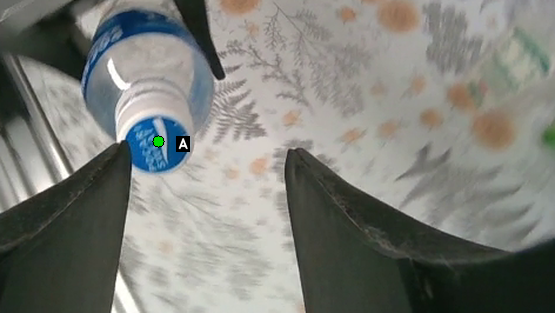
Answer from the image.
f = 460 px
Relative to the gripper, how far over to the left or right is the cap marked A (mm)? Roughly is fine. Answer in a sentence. The sideways correction needed to align the end effector with the cap marked A is 19 mm left.
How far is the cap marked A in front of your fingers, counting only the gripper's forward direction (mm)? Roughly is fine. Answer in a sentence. The cap marked A lies ahead of the gripper tips, along the gripper axis, by 18 mm.
